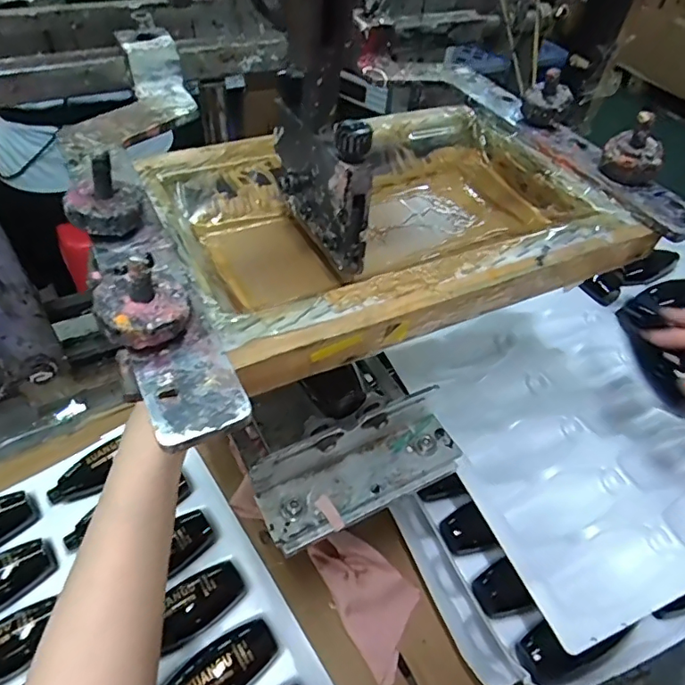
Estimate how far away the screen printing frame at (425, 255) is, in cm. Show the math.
Endpoints: (236, 370), (650, 228)
Physical span ~ 24.1 cm
Apparent span = sqrt((650 - 236)**2 + (370 - 228)**2) = 438 px
Focal length ~ 520 px
Distance = focal length * physical span / apparent span = 520 * 24.1 / 438 = 28.6 cm
